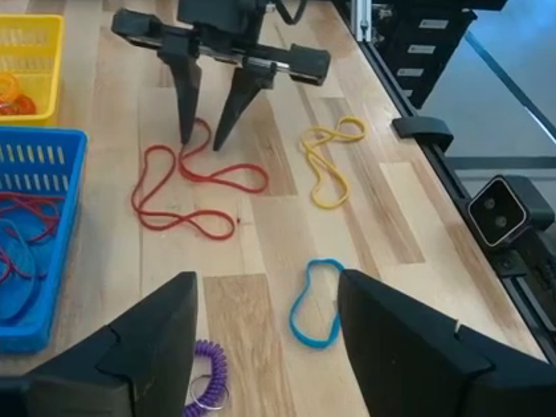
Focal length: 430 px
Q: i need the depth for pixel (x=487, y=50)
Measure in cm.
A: I'd estimate 252.1 centimeters.
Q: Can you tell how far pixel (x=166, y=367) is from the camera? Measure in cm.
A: 7.1 centimeters.
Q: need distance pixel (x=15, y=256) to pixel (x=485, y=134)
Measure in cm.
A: They're about 204.8 centimeters apart.
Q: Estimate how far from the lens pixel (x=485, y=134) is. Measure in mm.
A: It's about 1979 millimeters away.
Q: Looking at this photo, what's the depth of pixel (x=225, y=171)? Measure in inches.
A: Estimated at 14.6 inches.
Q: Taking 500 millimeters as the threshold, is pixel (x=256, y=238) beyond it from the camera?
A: nope
